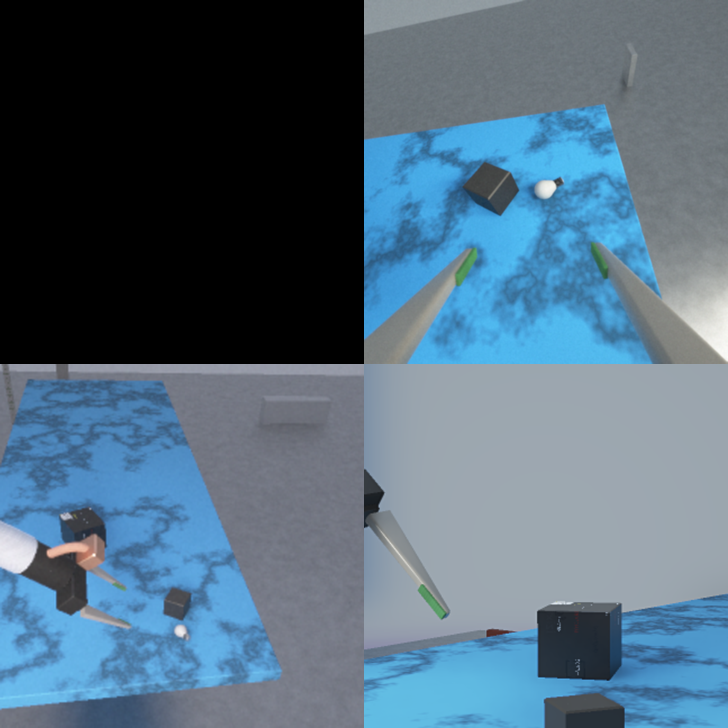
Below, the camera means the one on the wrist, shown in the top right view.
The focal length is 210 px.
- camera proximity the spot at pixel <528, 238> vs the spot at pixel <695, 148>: The spot at pixel <528, 238>.
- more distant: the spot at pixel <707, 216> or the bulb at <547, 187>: The spot at pixel <707, 216>.
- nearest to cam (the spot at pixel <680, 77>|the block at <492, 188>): The block at <492, 188>.
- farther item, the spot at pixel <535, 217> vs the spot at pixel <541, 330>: The spot at pixel <535, 217>.
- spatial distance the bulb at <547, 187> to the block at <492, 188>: 6cm.
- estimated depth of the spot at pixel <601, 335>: 19cm.
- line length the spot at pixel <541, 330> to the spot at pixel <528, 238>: 9cm.
